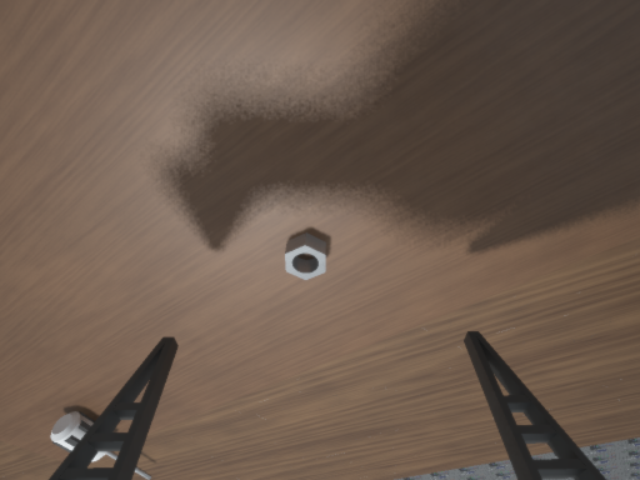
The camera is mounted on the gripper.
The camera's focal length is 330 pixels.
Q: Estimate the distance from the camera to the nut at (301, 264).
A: 140 mm
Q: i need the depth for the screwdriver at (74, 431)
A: 219 mm
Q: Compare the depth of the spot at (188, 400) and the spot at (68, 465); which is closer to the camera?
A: the spot at (68, 465)
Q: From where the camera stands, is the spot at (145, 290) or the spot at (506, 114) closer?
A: the spot at (506, 114)
